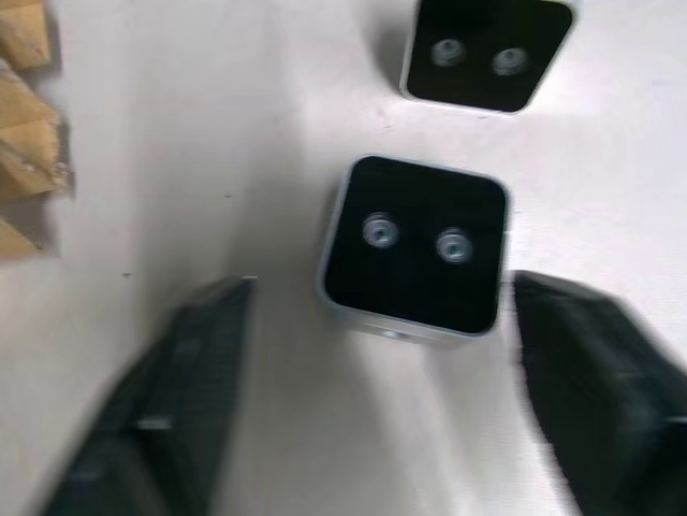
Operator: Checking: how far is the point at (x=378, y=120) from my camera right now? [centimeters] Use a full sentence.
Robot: The camera is separated from the point at (x=378, y=120) by 14.2 centimeters.
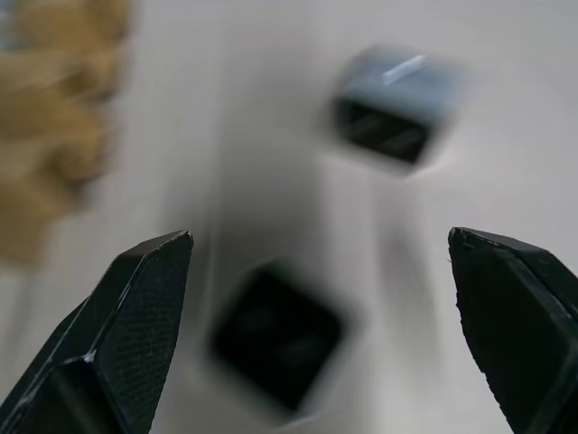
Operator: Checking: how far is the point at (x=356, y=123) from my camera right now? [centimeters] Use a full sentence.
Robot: The camera is separated from the point at (x=356, y=123) by 13.7 centimeters.
